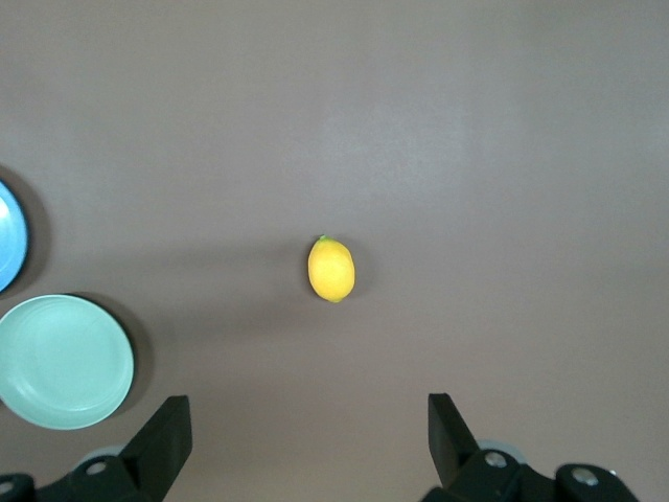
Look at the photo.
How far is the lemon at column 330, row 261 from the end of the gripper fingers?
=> Around 36.1cm, I'd say.
